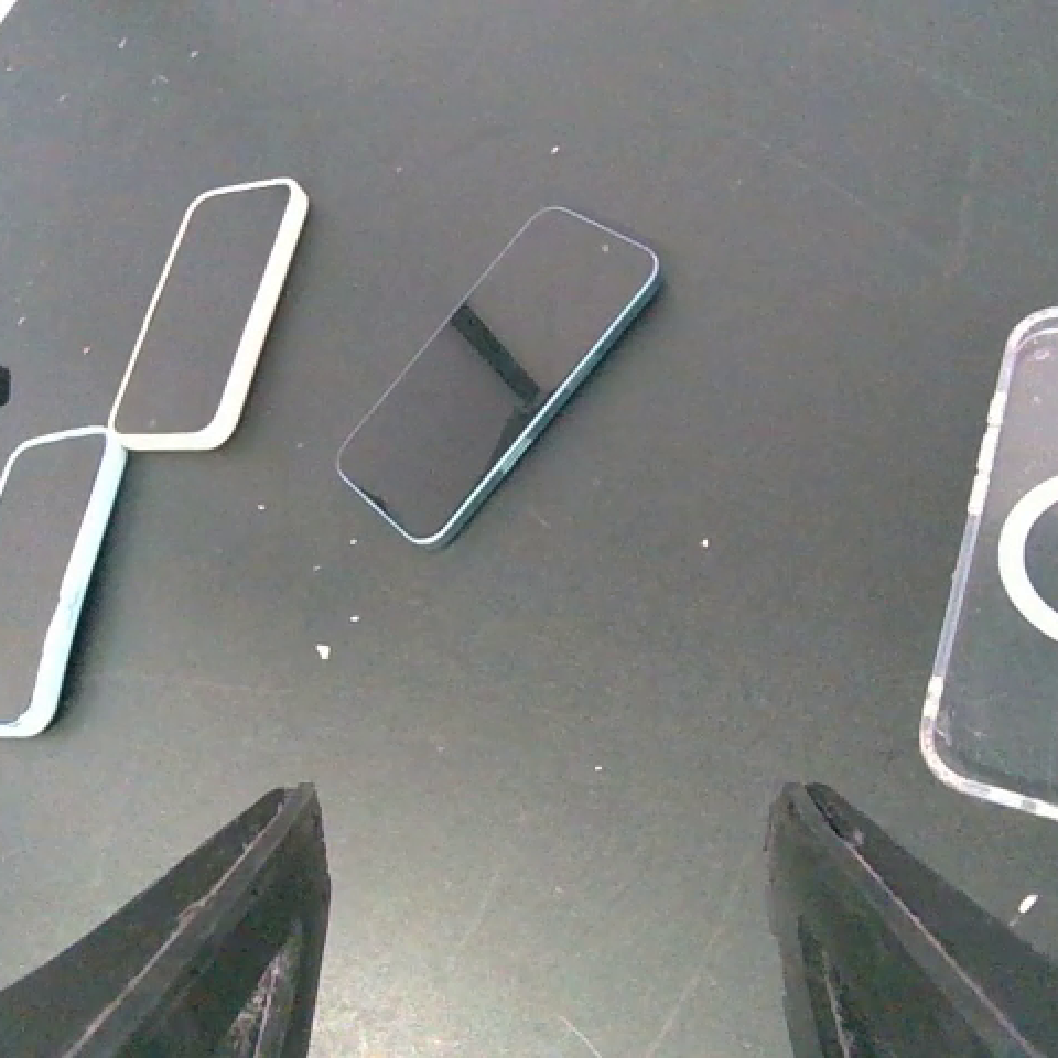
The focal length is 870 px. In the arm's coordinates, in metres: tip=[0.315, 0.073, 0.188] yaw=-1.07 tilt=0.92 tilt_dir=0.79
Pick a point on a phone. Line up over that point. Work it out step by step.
Phone: pixel (571, 281)
Going straight down, the gripper lands at: (762, 883)
Gap right in the picture ≈ -0.051 m
Gap up in the picture ≈ 0.226 m
Picture right, in the arm's axes = (cos(yaw), sin(yaw)) = (cos(-1.07), sin(-1.07)) = (0.480, -0.877)
Picture up, in the arm's axes = (-sin(yaw), cos(yaw)) = (0.877, 0.480)
Move = gap right × picture right + gap up × picture up = -0.051 × (0.480, -0.877) + 0.226 × (0.877, 0.480) = (0.174, 0.153) m
Goal = tip + move = (0.315, 0.073) + (0.174, 0.153) = (0.489, 0.226) m
Length of the move = √(0.174² + 0.153²) = 0.232 m
Lined up to begin with (within 0.02 m)? 0.232 ≥ 0.02, so no
